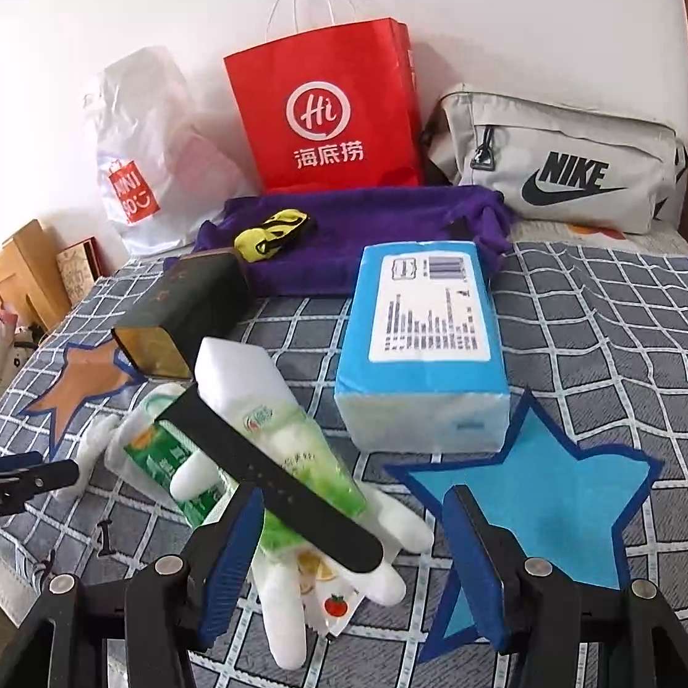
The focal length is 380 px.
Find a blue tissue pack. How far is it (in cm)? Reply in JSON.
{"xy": [419, 379], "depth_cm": 18.7}
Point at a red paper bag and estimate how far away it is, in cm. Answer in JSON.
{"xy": [326, 102], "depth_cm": 38.0}
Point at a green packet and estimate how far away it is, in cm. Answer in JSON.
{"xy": [158, 452], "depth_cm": 23.1}
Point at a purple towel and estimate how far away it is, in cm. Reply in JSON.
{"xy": [353, 220], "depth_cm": 45.6}
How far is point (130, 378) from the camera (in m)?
0.324
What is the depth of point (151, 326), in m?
0.263
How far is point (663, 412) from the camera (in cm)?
19.9
